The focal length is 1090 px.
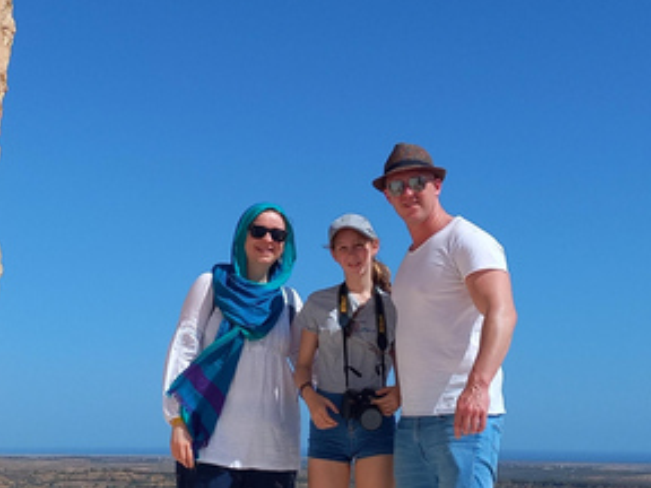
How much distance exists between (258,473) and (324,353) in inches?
20.5

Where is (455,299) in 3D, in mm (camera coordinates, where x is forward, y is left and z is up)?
(3833, -454, -195)

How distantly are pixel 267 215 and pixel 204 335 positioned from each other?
20.9 inches

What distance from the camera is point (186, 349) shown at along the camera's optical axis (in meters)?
4.17

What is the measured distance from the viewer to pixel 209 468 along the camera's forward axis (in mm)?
4067

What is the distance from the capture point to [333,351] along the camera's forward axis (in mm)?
4096

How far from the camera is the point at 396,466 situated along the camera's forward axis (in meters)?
3.88

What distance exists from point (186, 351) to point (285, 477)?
0.62 m

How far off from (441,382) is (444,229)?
561 mm

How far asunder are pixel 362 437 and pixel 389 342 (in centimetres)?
37

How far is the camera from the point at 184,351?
164 inches

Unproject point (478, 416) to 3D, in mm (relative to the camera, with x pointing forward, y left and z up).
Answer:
(3573, -496, -566)

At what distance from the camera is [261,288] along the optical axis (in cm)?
418

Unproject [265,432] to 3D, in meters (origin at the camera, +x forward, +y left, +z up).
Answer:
(4.10, 0.23, -0.71)

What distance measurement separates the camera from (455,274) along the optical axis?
3821mm

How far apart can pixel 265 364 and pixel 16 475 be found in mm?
58879

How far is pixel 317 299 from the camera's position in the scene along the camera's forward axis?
4.21 metres

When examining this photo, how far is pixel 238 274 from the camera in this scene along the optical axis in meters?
4.25
